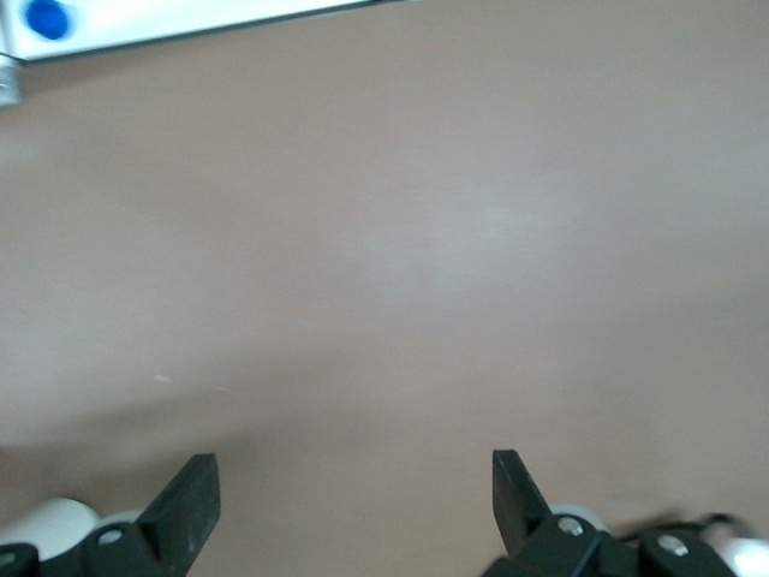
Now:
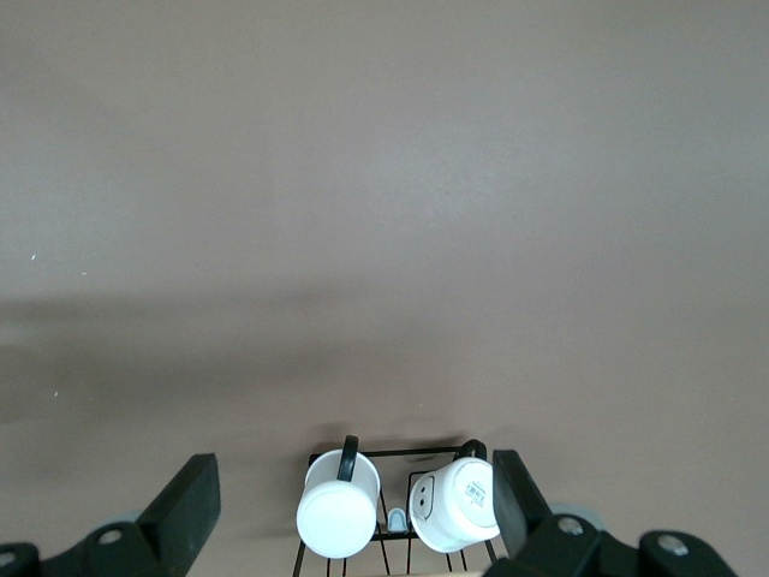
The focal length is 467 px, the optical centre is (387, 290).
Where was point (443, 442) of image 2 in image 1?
[662, 519]
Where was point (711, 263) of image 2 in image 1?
out of view
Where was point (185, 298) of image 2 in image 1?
[343, 398]
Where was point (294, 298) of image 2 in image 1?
[469, 377]
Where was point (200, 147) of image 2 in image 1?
[343, 222]
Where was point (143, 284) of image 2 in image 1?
[292, 388]
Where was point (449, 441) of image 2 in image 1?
[669, 517]
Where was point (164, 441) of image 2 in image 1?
out of view
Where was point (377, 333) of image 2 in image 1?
[567, 402]
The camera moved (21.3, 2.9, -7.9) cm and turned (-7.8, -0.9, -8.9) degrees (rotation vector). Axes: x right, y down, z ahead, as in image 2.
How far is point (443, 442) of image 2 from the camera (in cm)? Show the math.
In image 1: (662, 519)
Lens distortion: small
With the camera's turn undone = (662, 519) rotated by (7.8, 0.9, 8.9) degrees = (623, 484)
Parallax in x = 623 − 443 = 180 px
Pixels from centre = 623 − 387 = 236 px
Depth = (focal length × move right − pixels from centre × move ahead) / parallax = (467 × 21.3 − 236 × (-7.9)) / 180 = (9947.1 − (-1864.4)) / 180 = 11811.5 / 180 = 65.6 cm
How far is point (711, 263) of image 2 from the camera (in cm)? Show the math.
In image 1: out of view, so can't triangulate
Depth ≈ 62.2 cm
